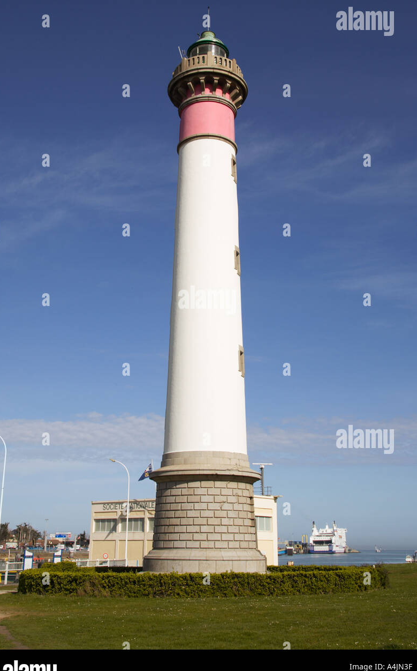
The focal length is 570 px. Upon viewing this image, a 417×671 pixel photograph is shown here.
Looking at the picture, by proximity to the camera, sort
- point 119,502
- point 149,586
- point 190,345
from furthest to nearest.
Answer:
point 119,502, point 190,345, point 149,586

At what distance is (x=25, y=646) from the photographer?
46.7ft

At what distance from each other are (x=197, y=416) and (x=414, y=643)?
14.9 meters

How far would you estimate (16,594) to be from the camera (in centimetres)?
2831

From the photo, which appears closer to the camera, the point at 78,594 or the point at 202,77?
the point at 78,594

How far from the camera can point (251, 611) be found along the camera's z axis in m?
19.0

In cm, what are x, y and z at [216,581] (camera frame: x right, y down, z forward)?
(33, 1000, 2328)

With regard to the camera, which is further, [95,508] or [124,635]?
[95,508]

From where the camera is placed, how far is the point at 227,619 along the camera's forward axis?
17.3 meters

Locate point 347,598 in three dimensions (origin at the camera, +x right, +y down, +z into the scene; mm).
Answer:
(5628, 10655, 23208)

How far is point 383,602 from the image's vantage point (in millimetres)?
21511

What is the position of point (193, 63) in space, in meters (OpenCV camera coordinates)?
(-0.85, -15.30, 31.63)

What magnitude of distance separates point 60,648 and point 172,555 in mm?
12084

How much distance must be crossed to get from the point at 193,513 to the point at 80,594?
598cm

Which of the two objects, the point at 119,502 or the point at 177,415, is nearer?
the point at 177,415

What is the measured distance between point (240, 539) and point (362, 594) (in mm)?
5783

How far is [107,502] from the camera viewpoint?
210ft

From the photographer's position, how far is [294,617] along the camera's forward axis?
57.2ft

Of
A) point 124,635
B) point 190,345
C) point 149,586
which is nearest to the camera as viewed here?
point 124,635

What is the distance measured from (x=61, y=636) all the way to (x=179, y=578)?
881 centimetres

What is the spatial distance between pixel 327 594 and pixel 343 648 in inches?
519

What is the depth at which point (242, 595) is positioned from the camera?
23.3m

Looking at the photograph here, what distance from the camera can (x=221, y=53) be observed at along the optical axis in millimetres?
33360
